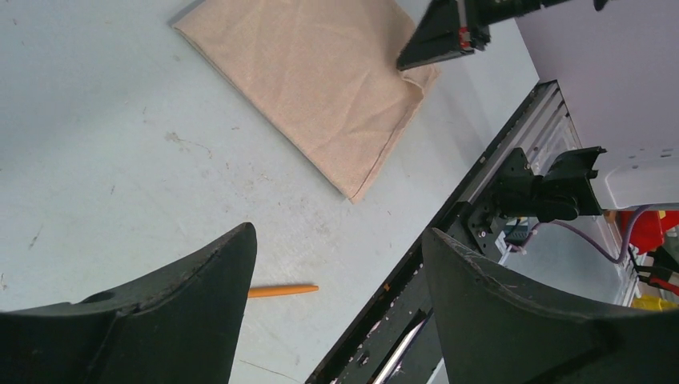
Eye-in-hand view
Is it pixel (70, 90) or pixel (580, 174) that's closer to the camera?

Pixel (70, 90)

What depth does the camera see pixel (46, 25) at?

0.255 m

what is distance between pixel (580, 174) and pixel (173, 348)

0.487 m

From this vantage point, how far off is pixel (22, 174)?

0.243 m

